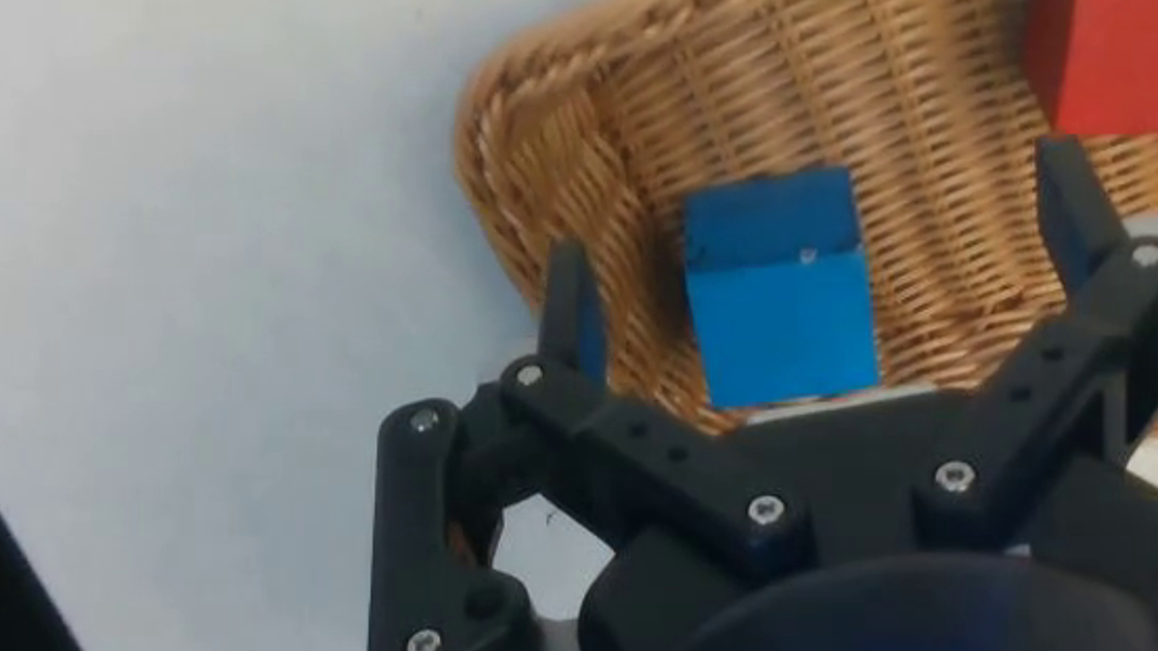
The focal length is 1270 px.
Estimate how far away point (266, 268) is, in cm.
44.0
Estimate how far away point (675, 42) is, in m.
0.365
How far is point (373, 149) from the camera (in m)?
0.409
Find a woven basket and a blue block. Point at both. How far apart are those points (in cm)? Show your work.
Woven basket: at (855, 38), depth ≈ 36.3 cm
Blue block: at (777, 264), depth ≈ 34.9 cm
Offset in the image plane ≈ 7.0 cm
Depth offset = 36.3 - 34.9 = 1.4 cm
Distance = √(offset in the image plane² + depth offset²) = √(7.0² + 1.4²) = 7.1 cm
